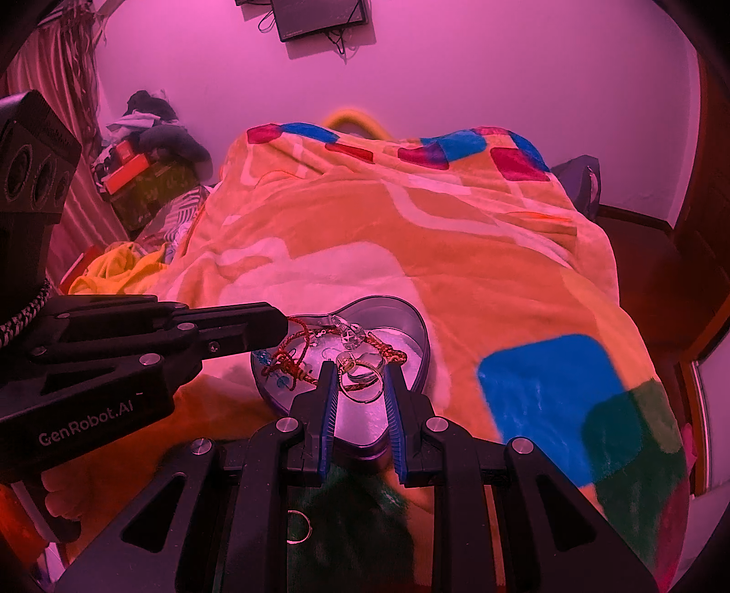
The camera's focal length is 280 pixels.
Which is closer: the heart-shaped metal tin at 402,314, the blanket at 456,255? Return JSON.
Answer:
{"answer": "heart-shaped metal tin"}
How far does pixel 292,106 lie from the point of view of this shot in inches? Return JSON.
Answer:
{"answer_in": 43.9}
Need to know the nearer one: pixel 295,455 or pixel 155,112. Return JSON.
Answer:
{"answer": "pixel 295,455"}
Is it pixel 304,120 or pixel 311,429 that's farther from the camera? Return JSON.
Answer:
{"answer": "pixel 304,120"}
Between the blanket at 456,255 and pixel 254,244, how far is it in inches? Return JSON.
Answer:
{"answer_in": 7.9}
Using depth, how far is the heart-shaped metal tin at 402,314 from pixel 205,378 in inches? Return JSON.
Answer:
{"answer_in": 5.5}
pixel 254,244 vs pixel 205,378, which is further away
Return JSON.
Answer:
{"answer": "pixel 254,244"}
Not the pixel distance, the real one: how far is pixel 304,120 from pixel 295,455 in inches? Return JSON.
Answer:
{"answer_in": 57.8}
